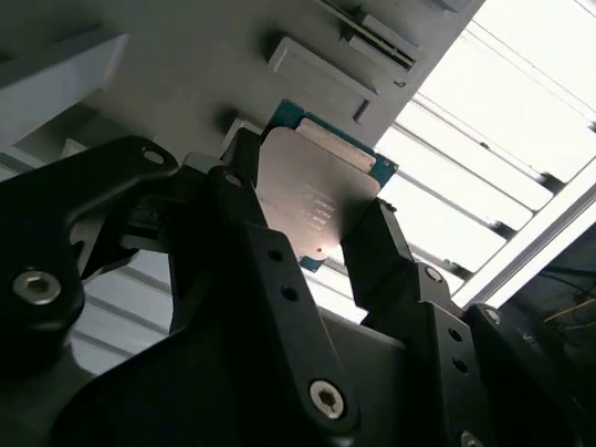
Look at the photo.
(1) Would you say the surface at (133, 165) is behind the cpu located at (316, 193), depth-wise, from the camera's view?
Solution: no
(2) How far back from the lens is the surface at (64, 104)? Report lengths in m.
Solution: Roughly 0.178 metres from the viewpoint.
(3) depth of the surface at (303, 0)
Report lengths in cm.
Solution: Somewhere near 20.6 centimetres.
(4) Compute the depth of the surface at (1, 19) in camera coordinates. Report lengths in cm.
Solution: The depth is 20.6 centimetres.
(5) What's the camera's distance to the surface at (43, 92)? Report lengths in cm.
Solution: Its depth is about 15.2 centimetres.
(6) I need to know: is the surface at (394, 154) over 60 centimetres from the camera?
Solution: no
